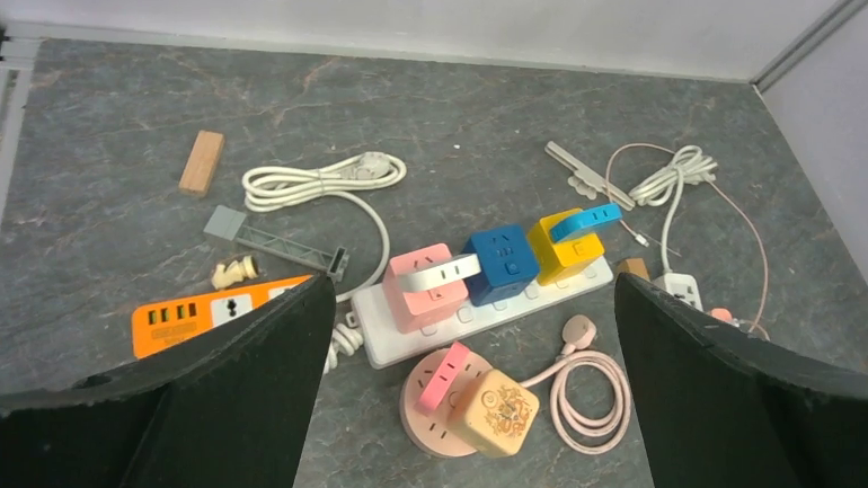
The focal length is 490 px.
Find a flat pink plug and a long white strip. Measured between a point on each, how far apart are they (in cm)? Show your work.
Flat pink plug: at (442, 375), depth ≈ 41.8 cm
Long white strip: at (374, 342), depth ≈ 46.8 cm
Gap in the image plane ≈ 7.1 cm
Depth gap = 46.8 − 41.8 = 5.0 cm
Total distance = √(gap in the image plane² + depth gap²) = √(7.1² + 5.0²) = 8.7 cm
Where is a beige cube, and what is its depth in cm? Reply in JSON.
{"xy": [495, 413], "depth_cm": 41.6}
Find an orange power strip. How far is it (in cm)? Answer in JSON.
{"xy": [179, 319], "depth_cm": 42.5}
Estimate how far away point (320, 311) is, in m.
0.136
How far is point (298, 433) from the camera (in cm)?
12.0
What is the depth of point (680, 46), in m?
0.825
